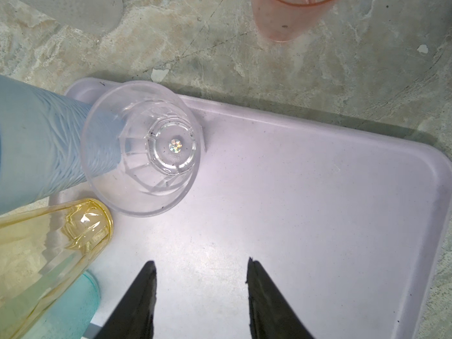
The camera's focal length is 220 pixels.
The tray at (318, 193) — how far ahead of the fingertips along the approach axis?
106 mm
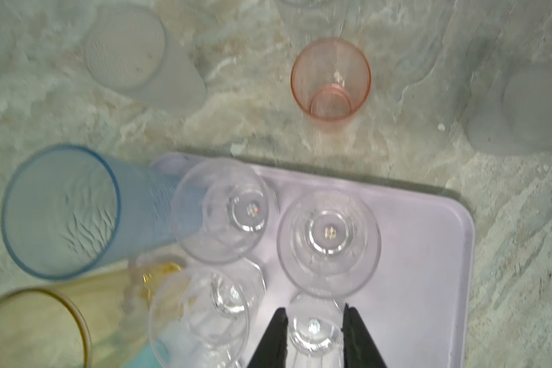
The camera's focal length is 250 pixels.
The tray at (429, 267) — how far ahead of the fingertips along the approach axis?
143 mm
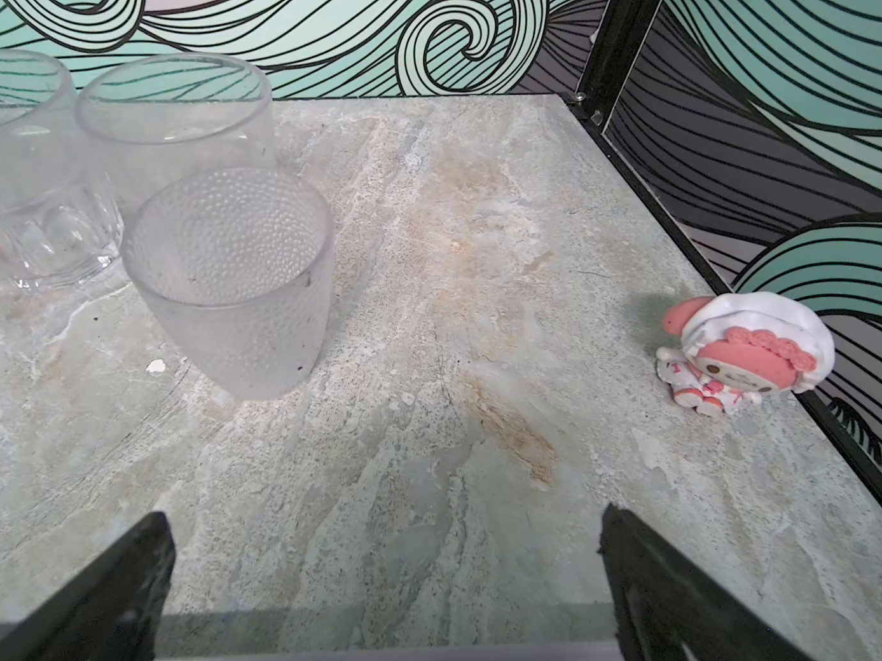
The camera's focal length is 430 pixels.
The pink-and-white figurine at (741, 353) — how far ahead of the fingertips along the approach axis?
80 mm
